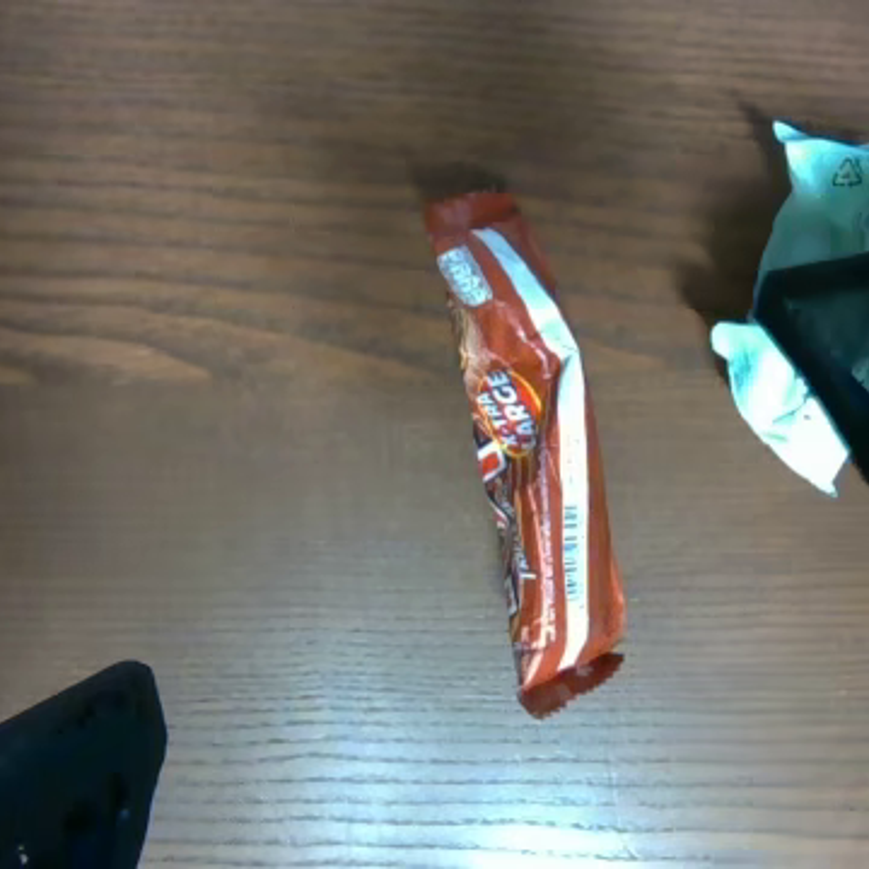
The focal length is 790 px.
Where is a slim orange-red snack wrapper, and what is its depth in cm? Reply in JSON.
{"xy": [525, 375], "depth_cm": 25.8}
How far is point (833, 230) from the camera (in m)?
0.269
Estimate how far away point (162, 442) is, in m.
0.271
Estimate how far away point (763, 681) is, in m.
0.288
